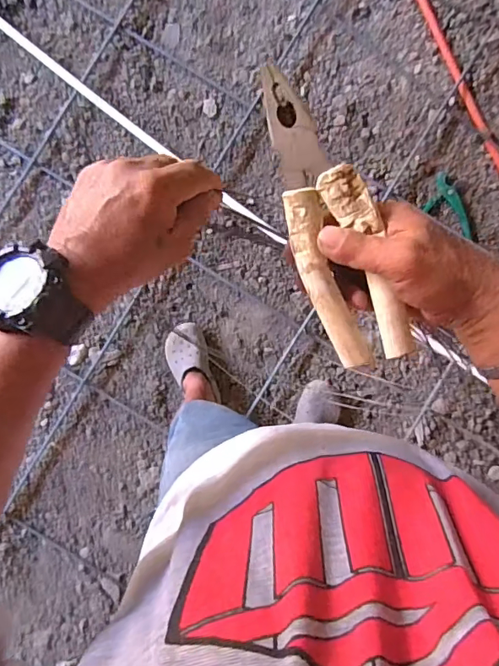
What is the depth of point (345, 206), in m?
0.316
